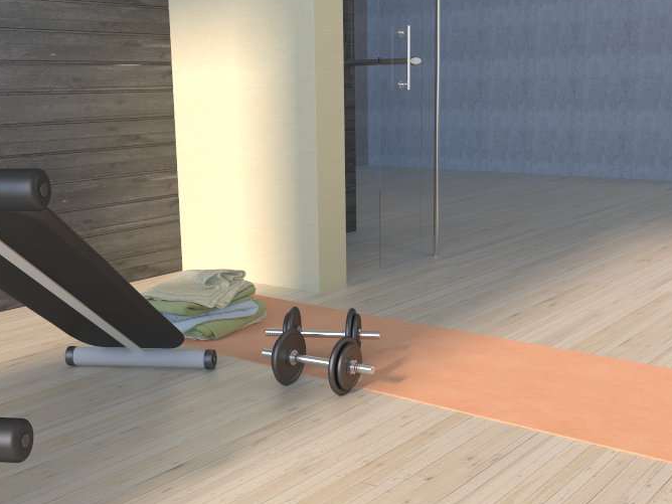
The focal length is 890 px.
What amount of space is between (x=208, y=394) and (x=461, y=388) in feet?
2.47

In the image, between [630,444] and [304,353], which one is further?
[304,353]

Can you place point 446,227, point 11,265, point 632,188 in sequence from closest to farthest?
point 11,265 → point 446,227 → point 632,188

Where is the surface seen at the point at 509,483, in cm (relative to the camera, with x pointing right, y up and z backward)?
(40, -53, -203)

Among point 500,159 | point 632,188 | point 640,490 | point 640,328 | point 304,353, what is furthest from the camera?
point 500,159

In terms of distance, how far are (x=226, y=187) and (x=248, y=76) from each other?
1.74 feet

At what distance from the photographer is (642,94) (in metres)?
8.14

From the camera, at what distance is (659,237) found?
5.18 metres

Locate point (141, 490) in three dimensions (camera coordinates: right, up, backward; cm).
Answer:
(-44, -54, -202)

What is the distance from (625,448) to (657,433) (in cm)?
15

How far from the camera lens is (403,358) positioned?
296cm

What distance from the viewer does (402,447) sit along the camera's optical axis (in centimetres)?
224

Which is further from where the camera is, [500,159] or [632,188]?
[500,159]

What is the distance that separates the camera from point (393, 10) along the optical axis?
165 inches

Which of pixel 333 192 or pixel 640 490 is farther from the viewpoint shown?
pixel 333 192

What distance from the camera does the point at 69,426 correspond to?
7.92 ft

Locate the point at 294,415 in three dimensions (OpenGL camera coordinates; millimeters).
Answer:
(-116, -456, -2466)

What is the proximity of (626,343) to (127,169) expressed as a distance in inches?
91.8

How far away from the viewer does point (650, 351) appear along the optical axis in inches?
118

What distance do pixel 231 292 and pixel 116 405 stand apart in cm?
82

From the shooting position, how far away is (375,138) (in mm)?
4882

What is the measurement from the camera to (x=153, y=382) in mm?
2763

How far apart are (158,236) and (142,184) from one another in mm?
272
